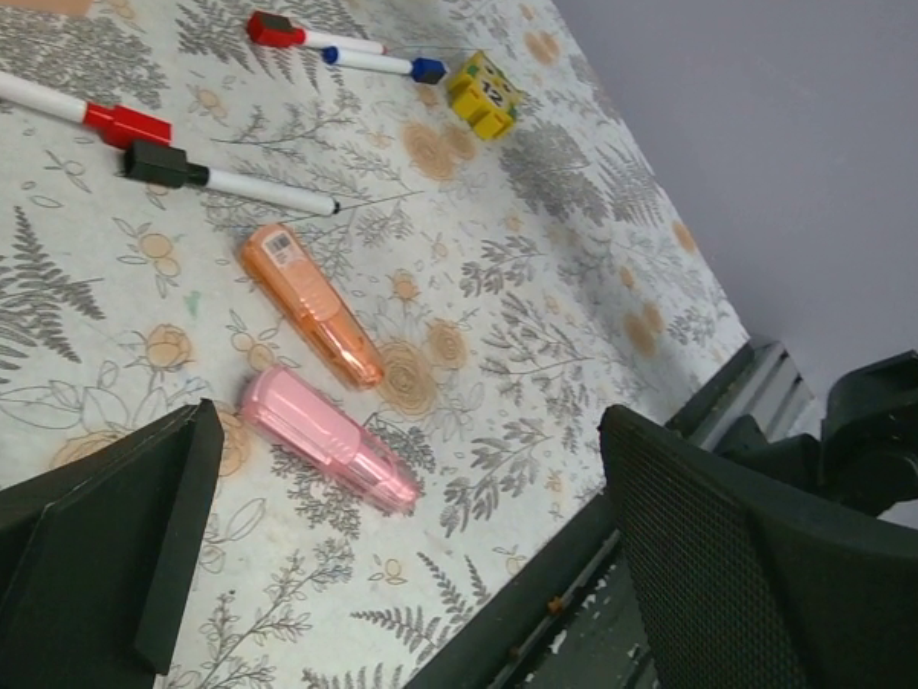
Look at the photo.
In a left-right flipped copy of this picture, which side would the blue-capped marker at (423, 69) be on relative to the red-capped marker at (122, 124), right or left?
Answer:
left
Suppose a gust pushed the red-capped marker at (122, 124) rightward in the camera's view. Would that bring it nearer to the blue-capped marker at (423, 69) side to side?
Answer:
yes
